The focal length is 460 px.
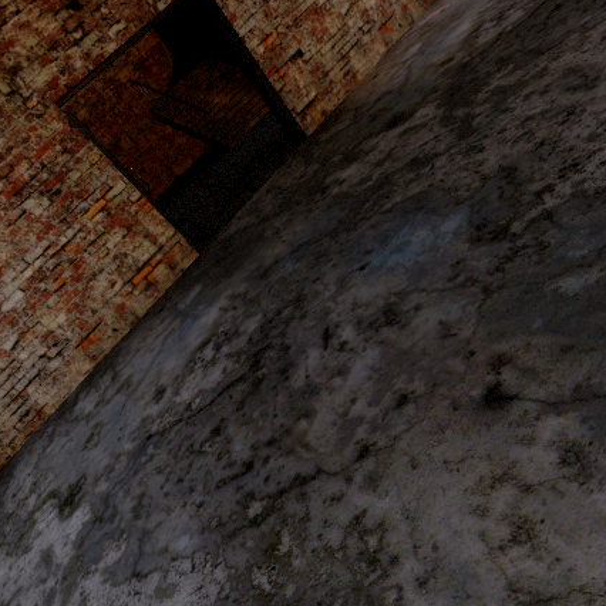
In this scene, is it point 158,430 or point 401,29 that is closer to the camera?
point 158,430

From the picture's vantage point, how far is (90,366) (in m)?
5.52

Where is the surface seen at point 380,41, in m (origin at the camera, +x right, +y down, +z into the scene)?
(1.20, -3.96, 7.58)

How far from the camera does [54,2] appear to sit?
5.25m

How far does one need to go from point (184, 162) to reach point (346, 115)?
9.91 meters

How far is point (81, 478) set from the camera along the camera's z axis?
136 inches

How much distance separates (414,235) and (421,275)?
460 mm

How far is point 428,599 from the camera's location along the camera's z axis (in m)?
1.27

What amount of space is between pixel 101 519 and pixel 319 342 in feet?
6.00

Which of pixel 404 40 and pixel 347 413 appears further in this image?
pixel 404 40

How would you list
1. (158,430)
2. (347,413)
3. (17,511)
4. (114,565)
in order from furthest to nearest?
(17,511) → (158,430) → (114,565) → (347,413)

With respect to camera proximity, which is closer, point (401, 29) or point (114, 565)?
point (114, 565)

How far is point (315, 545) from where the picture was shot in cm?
166

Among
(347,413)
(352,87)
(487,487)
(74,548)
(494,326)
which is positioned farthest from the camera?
(352,87)

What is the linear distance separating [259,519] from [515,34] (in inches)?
183

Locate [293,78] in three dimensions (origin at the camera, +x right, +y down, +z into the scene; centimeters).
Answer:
(-13, -306, 681)

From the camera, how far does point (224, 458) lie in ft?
8.07

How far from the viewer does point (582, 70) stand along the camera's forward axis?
310 centimetres

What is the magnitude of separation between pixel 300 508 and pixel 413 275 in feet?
4.67

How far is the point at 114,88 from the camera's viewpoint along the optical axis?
1397 centimetres

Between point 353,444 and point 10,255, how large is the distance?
15.6 feet

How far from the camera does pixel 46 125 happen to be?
5229 mm

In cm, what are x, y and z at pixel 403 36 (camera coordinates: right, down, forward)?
(158, -410, 770)
